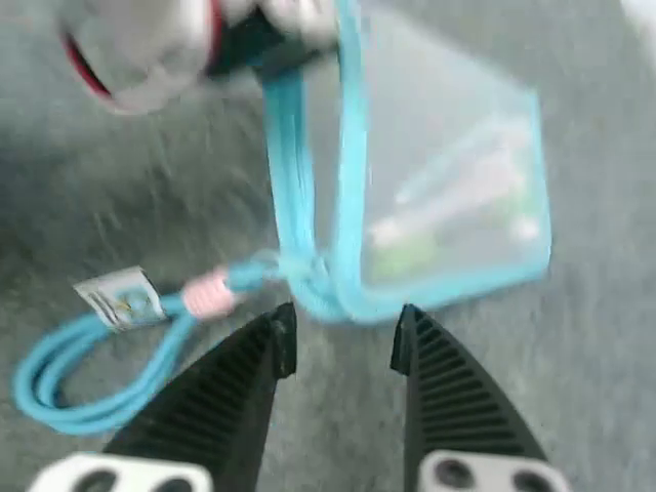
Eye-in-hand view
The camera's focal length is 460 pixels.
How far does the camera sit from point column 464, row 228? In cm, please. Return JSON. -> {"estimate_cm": 28.0}
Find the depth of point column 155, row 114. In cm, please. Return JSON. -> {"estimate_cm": 23.0}
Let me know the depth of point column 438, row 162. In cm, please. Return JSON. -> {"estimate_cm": 28.2}
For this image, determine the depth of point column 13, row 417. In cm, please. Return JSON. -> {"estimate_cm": 19.2}
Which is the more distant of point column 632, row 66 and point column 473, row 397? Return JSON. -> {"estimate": "point column 632, row 66"}
